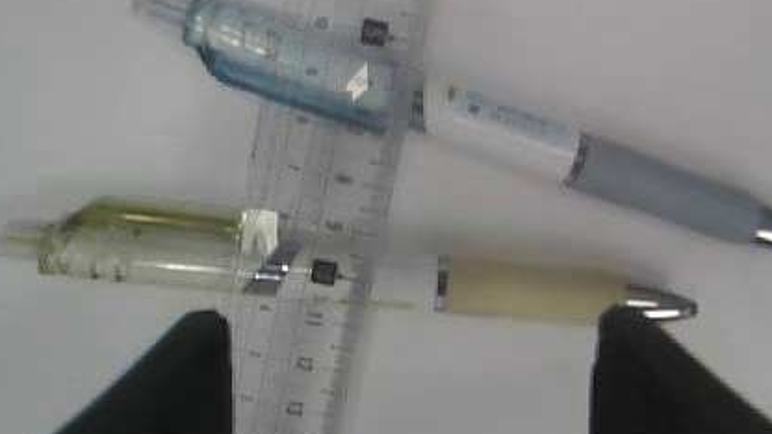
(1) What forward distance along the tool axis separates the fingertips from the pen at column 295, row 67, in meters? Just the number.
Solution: 0.075
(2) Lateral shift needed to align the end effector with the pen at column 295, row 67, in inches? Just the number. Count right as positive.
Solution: -0.9
